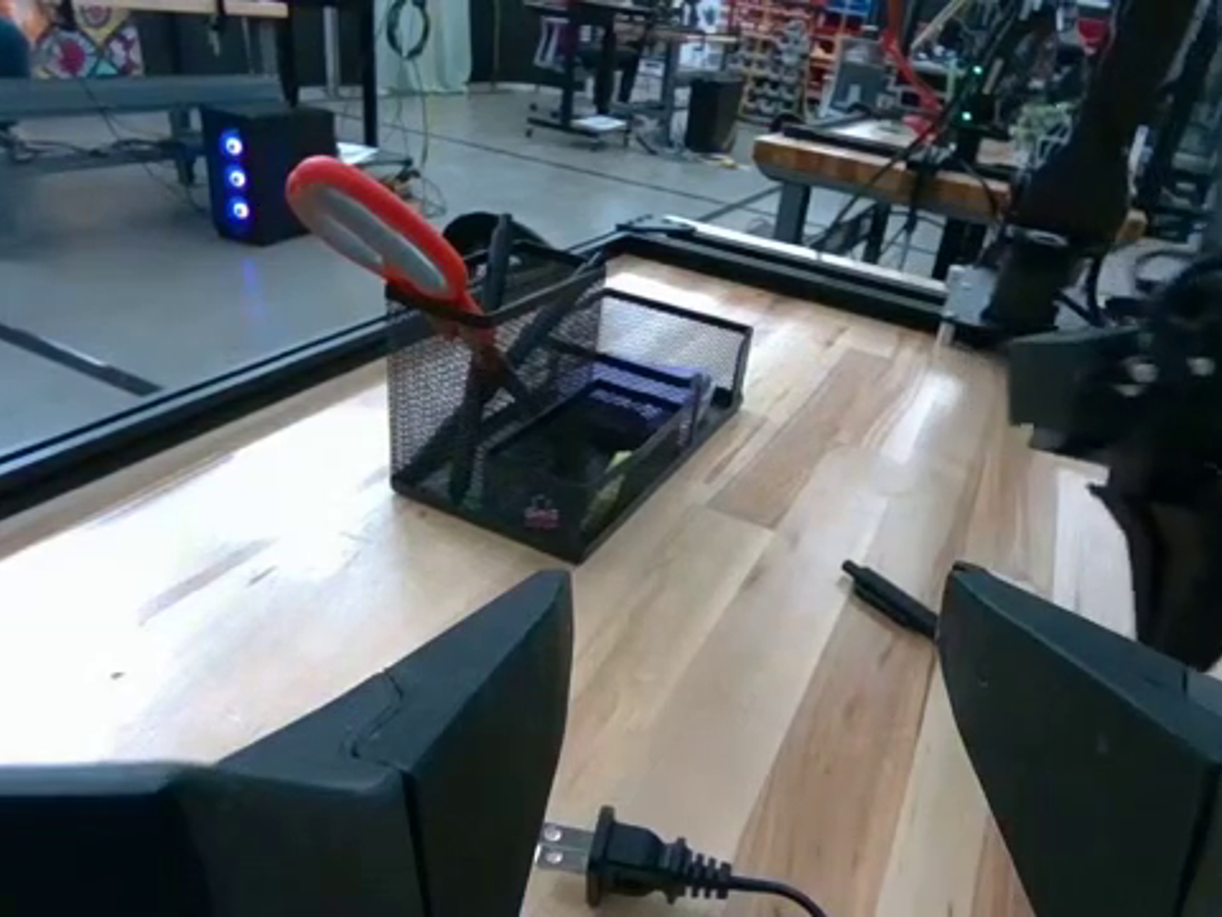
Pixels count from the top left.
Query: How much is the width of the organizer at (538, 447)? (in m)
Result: 0.159m
